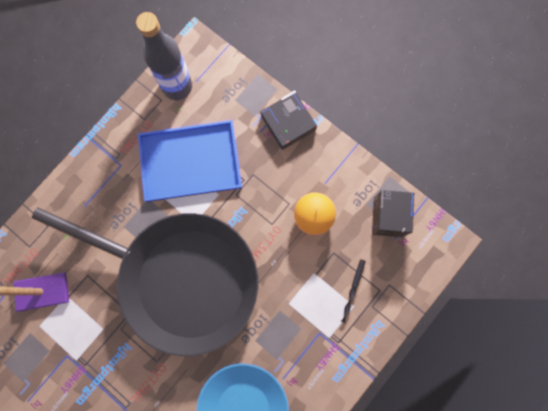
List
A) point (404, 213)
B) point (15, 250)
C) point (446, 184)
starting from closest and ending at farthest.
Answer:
point (404, 213), point (15, 250), point (446, 184)

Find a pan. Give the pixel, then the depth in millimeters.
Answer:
(179, 280), 911 millimeters

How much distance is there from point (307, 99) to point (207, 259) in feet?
2.830

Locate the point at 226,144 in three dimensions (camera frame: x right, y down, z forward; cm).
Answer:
(-8.8, -11.3, 95.5)

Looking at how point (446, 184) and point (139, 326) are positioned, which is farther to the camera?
point (446, 184)

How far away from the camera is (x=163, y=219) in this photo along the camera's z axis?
88.9cm

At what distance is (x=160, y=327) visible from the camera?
2.945ft

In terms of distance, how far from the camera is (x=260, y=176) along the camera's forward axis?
947 mm

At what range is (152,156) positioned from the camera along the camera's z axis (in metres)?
0.952

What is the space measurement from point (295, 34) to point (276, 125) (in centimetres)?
84.4

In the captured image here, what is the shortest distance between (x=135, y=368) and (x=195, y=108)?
1.571ft

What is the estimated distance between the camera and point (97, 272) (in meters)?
0.918

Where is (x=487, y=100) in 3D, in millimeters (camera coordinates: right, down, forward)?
(662, -328, 1628)

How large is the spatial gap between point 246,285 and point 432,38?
3.793 feet

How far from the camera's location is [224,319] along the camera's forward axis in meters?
0.899

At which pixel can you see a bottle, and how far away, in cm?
(164, 58), 82.2 cm

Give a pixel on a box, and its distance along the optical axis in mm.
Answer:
(393, 214), 861 mm

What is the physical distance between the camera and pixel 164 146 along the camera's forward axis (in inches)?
37.61

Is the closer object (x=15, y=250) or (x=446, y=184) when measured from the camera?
(x=15, y=250)

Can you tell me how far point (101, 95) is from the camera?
163.9cm
